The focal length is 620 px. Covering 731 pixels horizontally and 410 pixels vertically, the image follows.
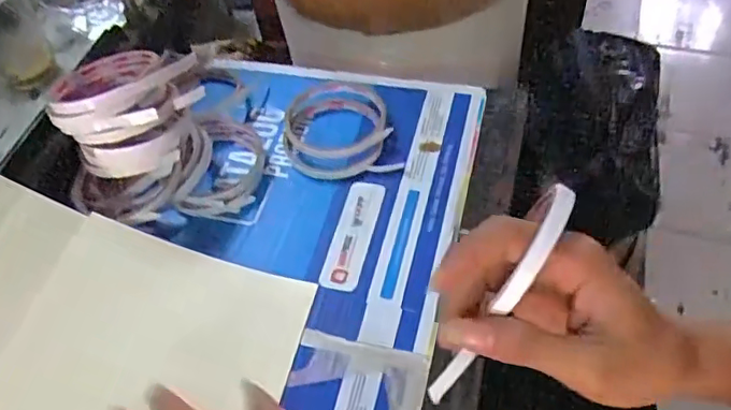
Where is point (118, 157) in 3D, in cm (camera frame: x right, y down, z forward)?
(-17.3, -3.4, 43.2)

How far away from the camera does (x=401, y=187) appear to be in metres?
0.470

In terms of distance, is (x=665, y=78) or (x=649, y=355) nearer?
(x=649, y=355)

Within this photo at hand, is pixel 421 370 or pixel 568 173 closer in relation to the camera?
pixel 421 370

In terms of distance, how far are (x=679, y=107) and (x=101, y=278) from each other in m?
1.510

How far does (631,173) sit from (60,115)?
2.315 ft

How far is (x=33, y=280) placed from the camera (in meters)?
0.433

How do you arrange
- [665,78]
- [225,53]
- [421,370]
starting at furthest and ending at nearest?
[665,78] → [225,53] → [421,370]

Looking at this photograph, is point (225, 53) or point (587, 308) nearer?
point (587, 308)

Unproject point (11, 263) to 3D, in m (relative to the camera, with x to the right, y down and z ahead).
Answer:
(-0.247, 0.041, 0.428)

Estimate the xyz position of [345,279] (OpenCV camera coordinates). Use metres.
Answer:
(-0.014, 0.051, 0.421)

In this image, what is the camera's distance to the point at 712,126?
1.535 meters

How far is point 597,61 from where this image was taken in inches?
33.46

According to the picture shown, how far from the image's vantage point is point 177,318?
43.8cm

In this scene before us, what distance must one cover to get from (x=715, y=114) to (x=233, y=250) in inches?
58.34

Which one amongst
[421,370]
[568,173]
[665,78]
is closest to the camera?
[421,370]

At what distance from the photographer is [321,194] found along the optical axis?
18.90 inches

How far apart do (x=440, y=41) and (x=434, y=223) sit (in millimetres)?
239

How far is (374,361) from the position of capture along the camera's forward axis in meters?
0.388

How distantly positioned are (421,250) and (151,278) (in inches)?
7.68

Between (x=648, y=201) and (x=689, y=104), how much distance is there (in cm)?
88.7

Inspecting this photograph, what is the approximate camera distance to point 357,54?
62.0 centimetres

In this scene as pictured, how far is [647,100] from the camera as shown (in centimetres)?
89.0
